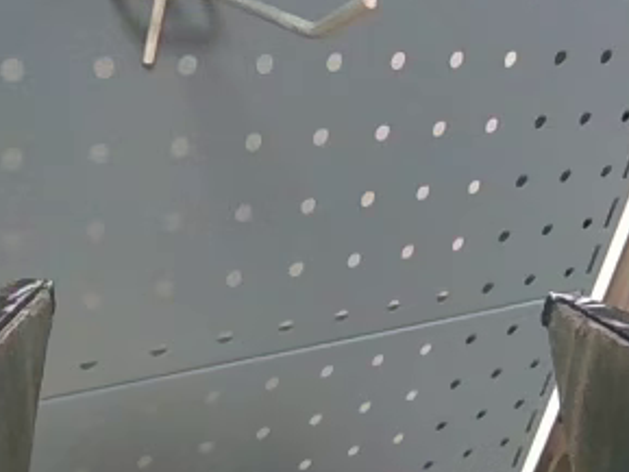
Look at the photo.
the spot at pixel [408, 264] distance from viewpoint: 33.6 centimetres
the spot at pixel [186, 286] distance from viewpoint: 28.3 centimetres
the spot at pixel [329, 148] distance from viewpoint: 29.2 centimetres
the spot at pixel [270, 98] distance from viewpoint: 27.1 centimetres
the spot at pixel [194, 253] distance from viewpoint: 27.9 centimetres
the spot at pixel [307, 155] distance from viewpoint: 28.8 centimetres
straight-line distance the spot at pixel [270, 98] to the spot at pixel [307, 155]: 2.6 centimetres
